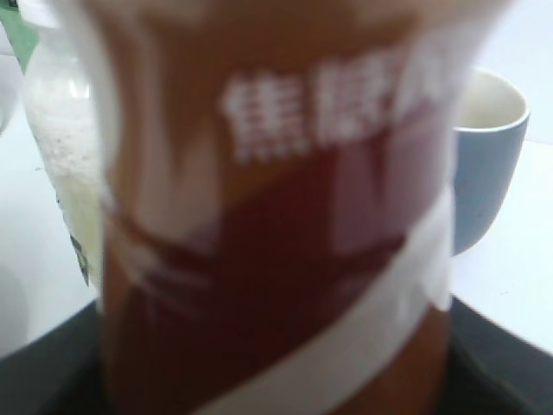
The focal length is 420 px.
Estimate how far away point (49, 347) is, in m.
0.073
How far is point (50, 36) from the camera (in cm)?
12.7
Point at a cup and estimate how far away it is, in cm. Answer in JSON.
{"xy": [490, 131], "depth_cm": 17.3}
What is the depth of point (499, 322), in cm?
20.0
